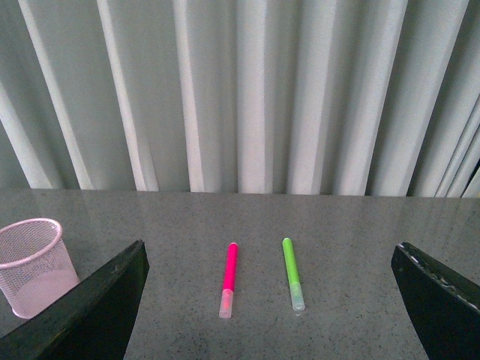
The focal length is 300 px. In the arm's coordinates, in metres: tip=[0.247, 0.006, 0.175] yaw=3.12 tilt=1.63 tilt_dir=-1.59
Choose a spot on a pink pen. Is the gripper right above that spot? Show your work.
Pink pen: pixel (229, 281)
Where the gripper would land: below the picture
Error right in the picture ≈ -0.032 m
Error up in the picture ≈ 0.233 m
Picture right, in the arm's axes = (cos(yaw), sin(yaw)) = (cos(3.12), sin(3.12)) = (-1.000, 0.022)
Picture up, in the arm's axes = (-sin(yaw), cos(yaw)) = (-0.022, -1.000)
Move = error right × picture right + error up × picture up = -0.032 × (-1.000, 0.022) + 0.233 × (-0.022, -1.000) = (0.027, -0.234) m
Target = tip + move = (0.247, 0.006) + (0.027, -0.234) = (0.274, -0.228) m
Distance to move = √(0.027² + (-0.234)²) = 0.236 m
Lined up (within 0.02 m)? 0.236 ≥ 0.02, so no
